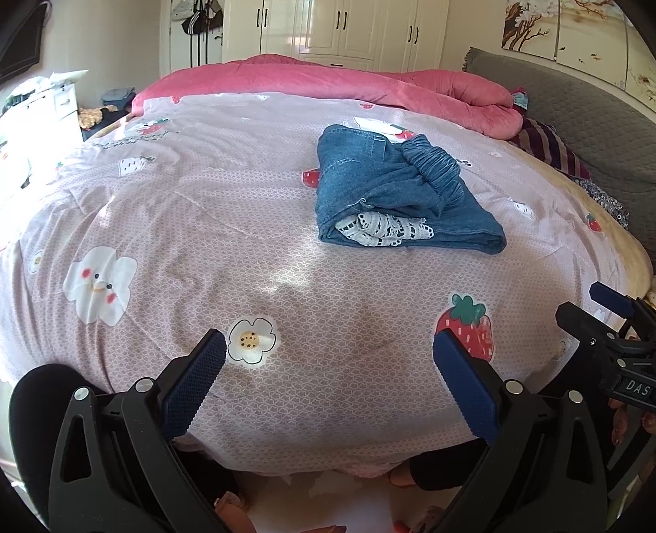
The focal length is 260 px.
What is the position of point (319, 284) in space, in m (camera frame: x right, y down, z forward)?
(-0.006, 0.013, 0.178)

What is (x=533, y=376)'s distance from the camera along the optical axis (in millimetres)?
158

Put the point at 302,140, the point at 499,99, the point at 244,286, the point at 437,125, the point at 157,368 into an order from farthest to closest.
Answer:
the point at 499,99, the point at 437,125, the point at 302,140, the point at 244,286, the point at 157,368

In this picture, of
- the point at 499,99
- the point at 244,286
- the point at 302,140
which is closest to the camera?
the point at 244,286

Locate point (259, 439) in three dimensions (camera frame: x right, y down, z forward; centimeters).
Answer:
(-4.3, 11.0, 13.2)

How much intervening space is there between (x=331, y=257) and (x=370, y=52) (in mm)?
2914

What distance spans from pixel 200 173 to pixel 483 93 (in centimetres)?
123.3

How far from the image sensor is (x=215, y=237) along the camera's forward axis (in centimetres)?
20.3

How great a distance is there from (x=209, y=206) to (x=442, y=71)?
1.244m

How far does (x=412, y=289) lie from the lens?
183 mm

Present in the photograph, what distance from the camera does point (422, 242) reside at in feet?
0.692

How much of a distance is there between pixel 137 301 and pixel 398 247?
21.2 cm

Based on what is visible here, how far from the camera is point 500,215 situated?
0.271 m

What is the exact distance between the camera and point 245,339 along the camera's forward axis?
0.491ft

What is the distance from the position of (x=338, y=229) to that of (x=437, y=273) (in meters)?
0.087

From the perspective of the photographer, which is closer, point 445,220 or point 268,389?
point 268,389

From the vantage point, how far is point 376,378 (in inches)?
5.84

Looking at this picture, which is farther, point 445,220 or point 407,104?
point 407,104

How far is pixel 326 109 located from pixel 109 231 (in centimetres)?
53.8

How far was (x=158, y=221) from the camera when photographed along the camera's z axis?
20.5 cm

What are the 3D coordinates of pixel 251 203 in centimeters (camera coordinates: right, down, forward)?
(-7.7, -6.4, 24.5)

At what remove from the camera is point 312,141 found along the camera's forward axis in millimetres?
383

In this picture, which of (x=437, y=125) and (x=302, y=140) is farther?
(x=437, y=125)
